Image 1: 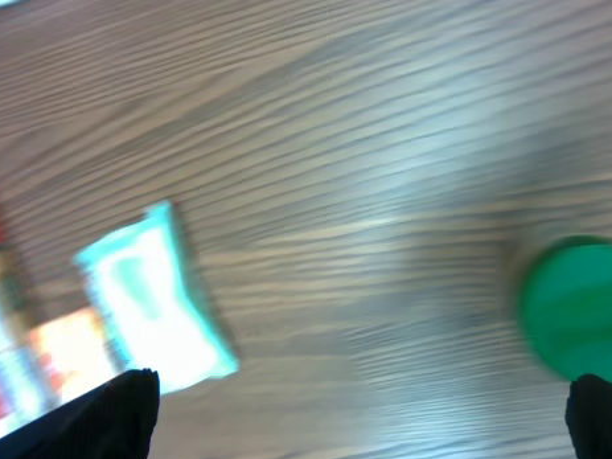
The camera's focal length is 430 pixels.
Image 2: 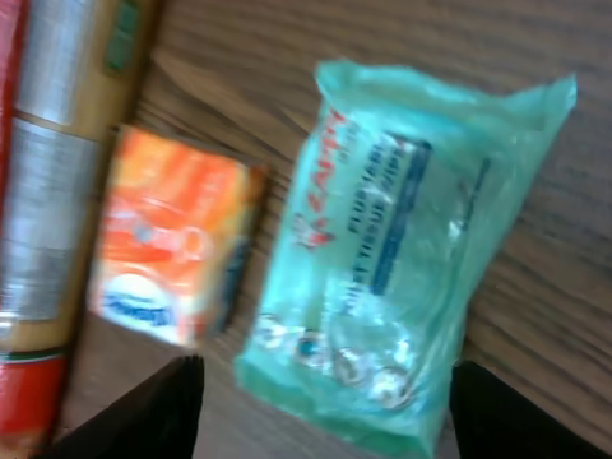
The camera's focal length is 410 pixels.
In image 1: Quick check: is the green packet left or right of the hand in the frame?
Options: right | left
left
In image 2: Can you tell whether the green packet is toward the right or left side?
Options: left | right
right
